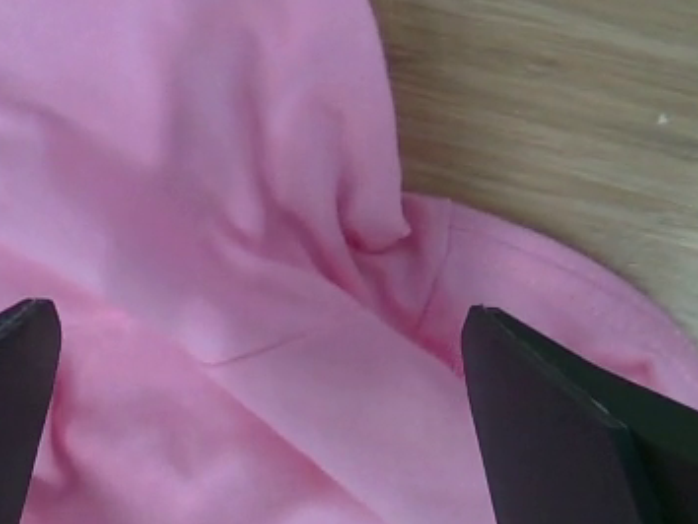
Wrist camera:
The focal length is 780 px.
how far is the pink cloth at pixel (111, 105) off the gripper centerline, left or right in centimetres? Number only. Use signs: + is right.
-4.2
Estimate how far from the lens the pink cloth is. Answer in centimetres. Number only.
22.0
